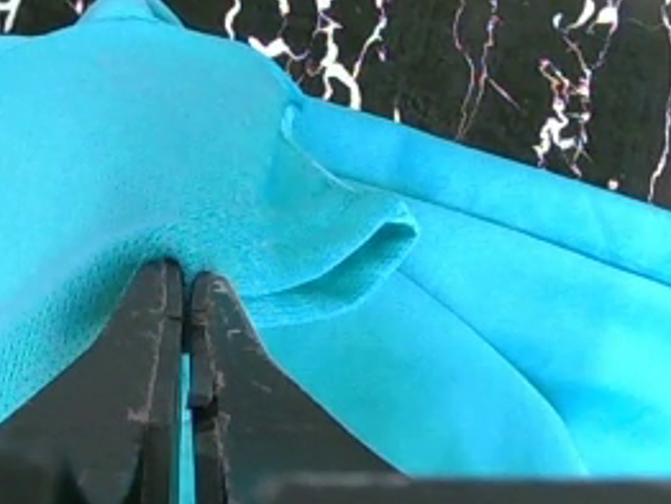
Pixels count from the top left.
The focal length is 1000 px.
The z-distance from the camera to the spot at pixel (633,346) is forty-four centimetres.
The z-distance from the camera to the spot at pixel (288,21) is forty centimetres.
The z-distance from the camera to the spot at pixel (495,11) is forty-three centimetres.
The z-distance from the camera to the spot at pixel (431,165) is forty-two centimetres.
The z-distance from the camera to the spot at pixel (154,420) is nine centimetres.
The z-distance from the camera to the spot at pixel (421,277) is forty-one centimetres.
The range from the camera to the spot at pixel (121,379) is ten centimetres.
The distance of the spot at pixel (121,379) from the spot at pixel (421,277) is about thirty-two centimetres.
